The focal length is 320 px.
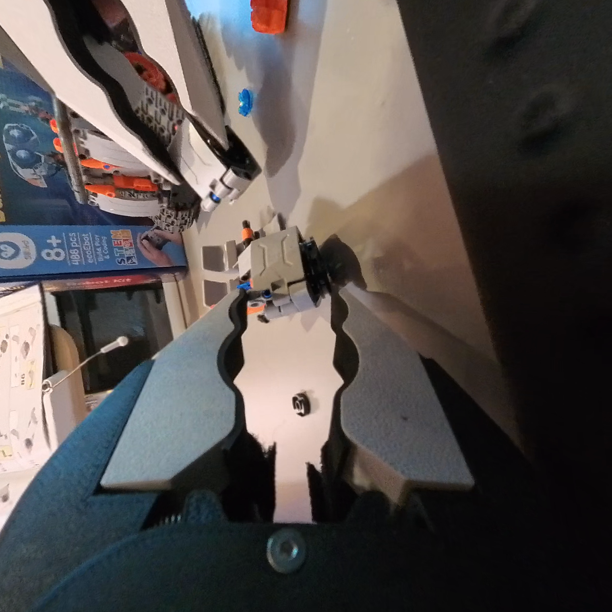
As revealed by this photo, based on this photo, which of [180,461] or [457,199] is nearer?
[180,461]

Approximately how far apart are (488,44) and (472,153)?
0.022 metres

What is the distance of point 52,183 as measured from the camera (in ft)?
1.267

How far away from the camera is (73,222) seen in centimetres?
38.9

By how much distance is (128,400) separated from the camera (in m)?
0.076

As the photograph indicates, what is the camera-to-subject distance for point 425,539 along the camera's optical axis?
49 millimetres

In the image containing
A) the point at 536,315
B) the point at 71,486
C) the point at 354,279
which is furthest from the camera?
the point at 354,279

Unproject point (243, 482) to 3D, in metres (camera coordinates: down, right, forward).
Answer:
(0.115, -0.042, 0.203)

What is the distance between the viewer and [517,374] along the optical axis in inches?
3.25

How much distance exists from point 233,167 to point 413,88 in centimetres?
9.3

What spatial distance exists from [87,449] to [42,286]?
1.296 ft

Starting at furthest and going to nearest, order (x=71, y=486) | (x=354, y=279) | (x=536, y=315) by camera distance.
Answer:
(x=354, y=279)
(x=536, y=315)
(x=71, y=486)

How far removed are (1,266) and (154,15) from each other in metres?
0.349

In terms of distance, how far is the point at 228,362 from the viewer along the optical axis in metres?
0.097

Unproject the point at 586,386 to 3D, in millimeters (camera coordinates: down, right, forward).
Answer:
(17, 58, 70)

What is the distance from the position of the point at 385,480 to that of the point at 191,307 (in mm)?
454

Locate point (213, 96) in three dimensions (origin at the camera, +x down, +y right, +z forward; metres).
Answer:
(-0.099, -0.045, 0.159)

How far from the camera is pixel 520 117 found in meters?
0.075

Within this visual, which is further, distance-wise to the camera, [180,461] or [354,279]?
[354,279]

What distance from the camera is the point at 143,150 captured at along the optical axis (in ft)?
0.542

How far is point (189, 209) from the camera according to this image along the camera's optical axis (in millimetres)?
346

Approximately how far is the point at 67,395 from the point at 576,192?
42.7cm
